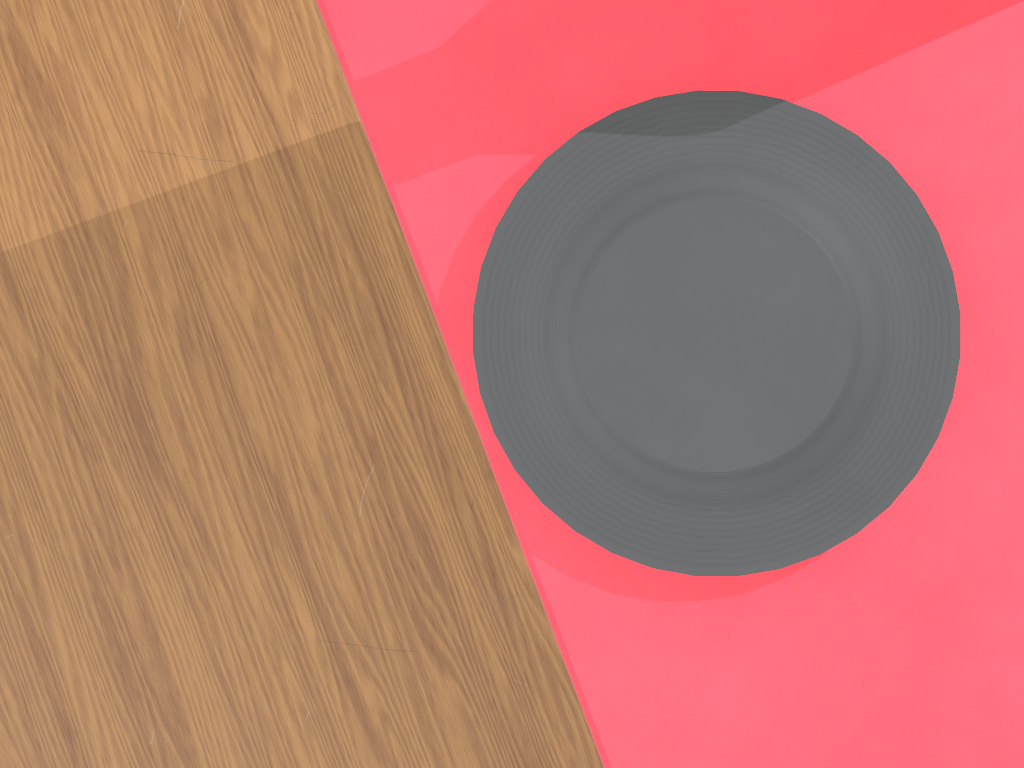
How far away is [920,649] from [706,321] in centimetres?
14.6

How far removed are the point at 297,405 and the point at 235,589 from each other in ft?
0.36

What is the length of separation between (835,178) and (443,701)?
2.855ft

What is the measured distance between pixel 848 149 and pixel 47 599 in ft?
3.06

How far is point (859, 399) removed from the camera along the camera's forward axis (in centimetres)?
156.3

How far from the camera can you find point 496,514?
2.39 meters

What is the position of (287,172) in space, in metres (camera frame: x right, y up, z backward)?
(-0.129, 0.122, -2.407)

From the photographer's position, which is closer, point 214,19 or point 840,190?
point 840,190

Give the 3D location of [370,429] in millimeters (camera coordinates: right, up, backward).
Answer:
(-81, -26, -2395)

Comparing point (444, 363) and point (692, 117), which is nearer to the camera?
point (692, 117)

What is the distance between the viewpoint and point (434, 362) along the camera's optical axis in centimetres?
239.8

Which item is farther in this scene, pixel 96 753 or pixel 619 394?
pixel 96 753

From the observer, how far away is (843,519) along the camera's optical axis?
155.3cm

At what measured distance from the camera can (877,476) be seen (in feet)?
5.10

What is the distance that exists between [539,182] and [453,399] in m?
0.84

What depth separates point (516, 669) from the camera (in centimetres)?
238.3

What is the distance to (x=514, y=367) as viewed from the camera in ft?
5.11

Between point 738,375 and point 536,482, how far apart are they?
8.7cm

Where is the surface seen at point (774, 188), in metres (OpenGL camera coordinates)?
(0.098, 0.073, -1.570)

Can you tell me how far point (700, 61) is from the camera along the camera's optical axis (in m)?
1.58

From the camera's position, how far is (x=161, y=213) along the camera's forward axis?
2405mm
